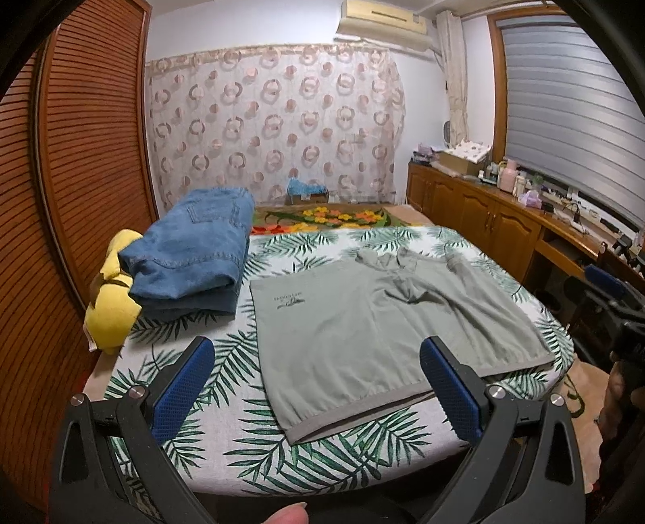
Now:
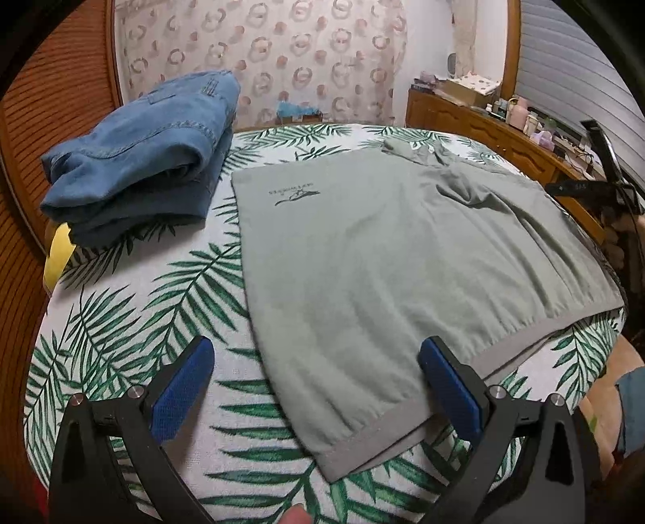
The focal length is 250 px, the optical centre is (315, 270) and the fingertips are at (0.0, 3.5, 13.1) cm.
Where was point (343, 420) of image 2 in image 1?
[298, 416]
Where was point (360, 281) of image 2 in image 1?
[318, 357]
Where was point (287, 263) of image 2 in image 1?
[281, 345]
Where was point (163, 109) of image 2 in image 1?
[206, 235]
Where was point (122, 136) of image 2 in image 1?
[177, 249]
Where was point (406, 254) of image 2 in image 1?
[349, 341]
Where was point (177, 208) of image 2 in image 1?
[217, 307]
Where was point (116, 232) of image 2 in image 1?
[177, 315]
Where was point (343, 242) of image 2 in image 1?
[314, 334]
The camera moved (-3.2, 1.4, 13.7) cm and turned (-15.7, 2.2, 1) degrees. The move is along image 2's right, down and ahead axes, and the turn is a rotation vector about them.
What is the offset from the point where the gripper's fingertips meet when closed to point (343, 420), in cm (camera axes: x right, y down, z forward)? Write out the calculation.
Same point in image 1: (298, 416)
Lens distortion: too large to triangulate
Estimated depth ≈ 8.8 cm
Right of the camera ≈ 1.1 cm
Down from the camera ≈ 6.1 cm
From the fingertips = (right, down, depth) − fingertips = (1.1, 6.1, 8.8) − (0.0, 3.5, 13.1) = (1.1, 2.6, -4.3) cm
If I closed now, would that point be between the fingertips? maybe
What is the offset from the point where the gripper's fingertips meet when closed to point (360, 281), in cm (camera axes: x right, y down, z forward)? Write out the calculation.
Same point in image 1: (318, 357)
Lens distortion: small
With the camera's turn undone = (318, 357) rotated by (15.7, -2.2, -1) degrees = (309, 285)
Shift in x = 309 − 360 = -51 px
Pixels from centre = 309 − 315 = -6 px
Depth = (focal length × move right − pixels from centre × move ahead) ÷ shift = (250 × (-3.2) − (-6) × 13.7) ÷ (-51) = (-800 − (-82.2)) ÷ (-51) = -717.8 ÷ (-51) = 14.1 cm
Right of the camera = (x − centre x) × depth ÷ focal length = (360 − 315) × 14.1 ÷ 250 = 2.5 cm
Down from the camera = (y − centre y) × depth ÷ focal length = (281 − 270) × 14.1 ÷ 250 = 0.6 cm
From the fingertips = (right, down, depth) − fingertips = (2.5, 0.6, 14.1) − (0.0, 3.5, 13.1) = (2.5, -2.9, 1.0) cm
If I closed now, would that point be between the fingertips? no
